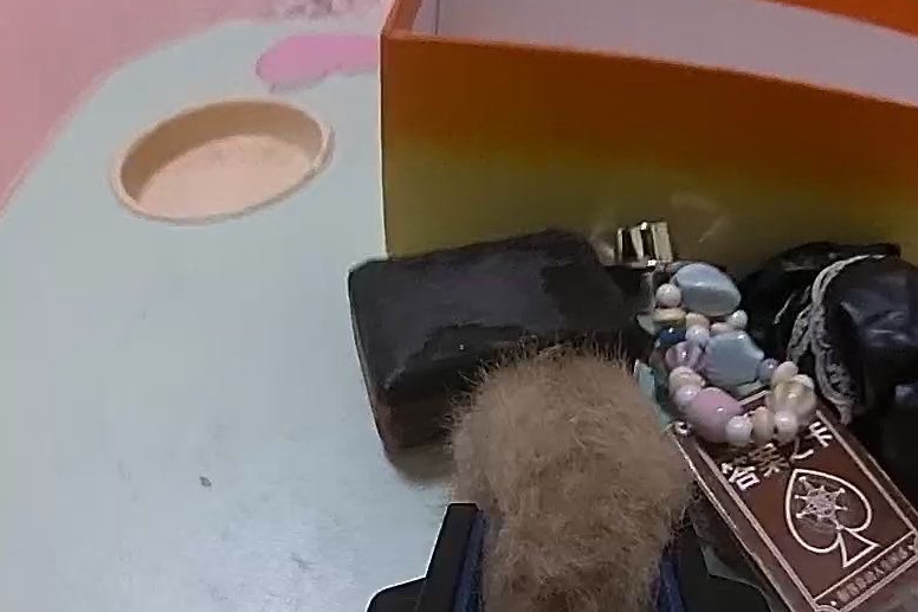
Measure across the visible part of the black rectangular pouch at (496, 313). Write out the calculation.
Actual size ~ 5.9 cm
Edge pixels: (360, 371), (605, 267)
Size in pixels = sqrt((605 - 360)**2 + (371 - 267)**2) = 266 px
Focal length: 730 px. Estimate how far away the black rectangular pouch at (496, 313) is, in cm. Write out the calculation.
Distance from the camera = focal length * actual size / size in pixels = 730 * 5.9 / 266 = 16.2 cm
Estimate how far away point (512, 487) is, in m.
0.120
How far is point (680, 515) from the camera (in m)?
0.120
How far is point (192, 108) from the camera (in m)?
0.243
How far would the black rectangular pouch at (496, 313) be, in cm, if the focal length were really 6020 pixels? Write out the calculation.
Distance from the camera = focal length * actual size / size in pixels = 6020 * 5.9 / 266 = 133.5 cm
